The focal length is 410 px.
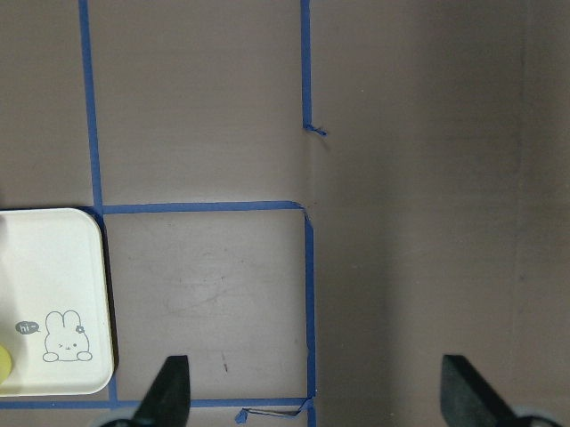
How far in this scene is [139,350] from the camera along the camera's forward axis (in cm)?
49.3

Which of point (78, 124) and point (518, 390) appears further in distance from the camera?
point (518, 390)

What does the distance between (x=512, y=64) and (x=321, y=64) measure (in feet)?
0.68

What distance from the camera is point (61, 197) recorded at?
47.2 centimetres

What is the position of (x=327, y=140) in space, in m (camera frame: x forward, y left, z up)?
(0.461, -0.045, 0.084)

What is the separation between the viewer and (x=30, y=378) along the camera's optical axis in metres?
0.50

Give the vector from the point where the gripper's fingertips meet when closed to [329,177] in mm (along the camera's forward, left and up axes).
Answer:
(306, -35, 100)

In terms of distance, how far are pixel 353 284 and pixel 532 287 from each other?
208 mm

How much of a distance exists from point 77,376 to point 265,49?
443 millimetres

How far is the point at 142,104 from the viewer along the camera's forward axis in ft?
1.50

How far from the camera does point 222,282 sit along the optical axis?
0.48m

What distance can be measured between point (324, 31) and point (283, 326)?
1.102 feet

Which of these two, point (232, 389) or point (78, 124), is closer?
point (78, 124)

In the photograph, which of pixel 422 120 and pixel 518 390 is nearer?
pixel 422 120

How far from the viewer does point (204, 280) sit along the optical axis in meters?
0.48

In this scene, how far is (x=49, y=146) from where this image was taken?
18.30 inches

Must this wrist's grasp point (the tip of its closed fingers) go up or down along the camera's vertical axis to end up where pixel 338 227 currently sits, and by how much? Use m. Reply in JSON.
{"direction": "up", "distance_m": 0.044}

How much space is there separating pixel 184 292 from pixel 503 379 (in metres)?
0.39

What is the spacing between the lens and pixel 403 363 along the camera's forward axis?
1.614 feet

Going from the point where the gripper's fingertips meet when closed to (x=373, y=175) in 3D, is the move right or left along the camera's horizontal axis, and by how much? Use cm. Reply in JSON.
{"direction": "right", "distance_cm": 8.5}

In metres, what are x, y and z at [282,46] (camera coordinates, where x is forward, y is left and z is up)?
(0.450, 0.005, 0.184)

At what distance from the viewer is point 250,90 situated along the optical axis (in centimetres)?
45.6

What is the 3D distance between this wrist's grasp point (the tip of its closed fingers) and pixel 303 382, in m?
0.37

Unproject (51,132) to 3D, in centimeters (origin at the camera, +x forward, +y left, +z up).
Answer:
(46.3, 26.5, 9.4)

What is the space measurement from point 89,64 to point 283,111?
220 mm
